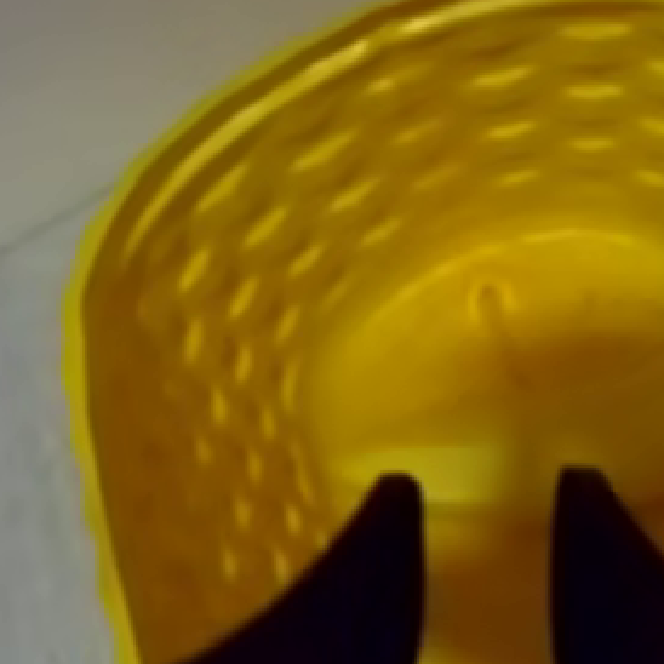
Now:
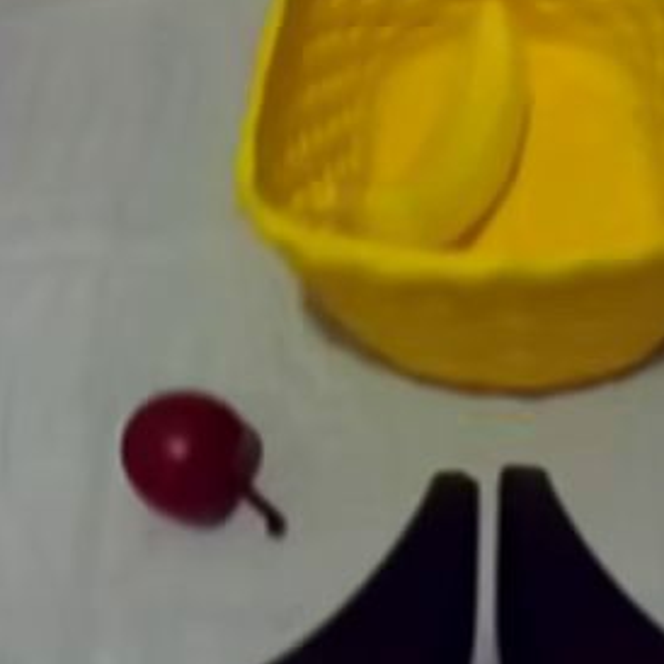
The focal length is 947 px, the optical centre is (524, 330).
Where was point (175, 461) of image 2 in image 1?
out of view
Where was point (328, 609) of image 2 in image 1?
out of view
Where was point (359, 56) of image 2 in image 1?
[268, 387]
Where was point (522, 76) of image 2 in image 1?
[517, 295]
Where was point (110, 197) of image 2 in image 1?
[41, 658]
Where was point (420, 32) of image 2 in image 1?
[340, 289]
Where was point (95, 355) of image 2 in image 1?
out of view
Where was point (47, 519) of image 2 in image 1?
out of view
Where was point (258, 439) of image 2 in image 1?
out of view
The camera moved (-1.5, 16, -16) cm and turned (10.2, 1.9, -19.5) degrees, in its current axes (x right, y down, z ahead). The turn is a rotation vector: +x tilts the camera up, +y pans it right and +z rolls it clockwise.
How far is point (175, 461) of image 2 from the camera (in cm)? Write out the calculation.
Same point in image 1: out of view, so can't triangulate
Estimated depth: about 30.9 cm
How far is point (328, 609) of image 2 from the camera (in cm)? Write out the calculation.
Same point in image 1: out of view, so can't triangulate
Estimated depth: about 32.2 cm
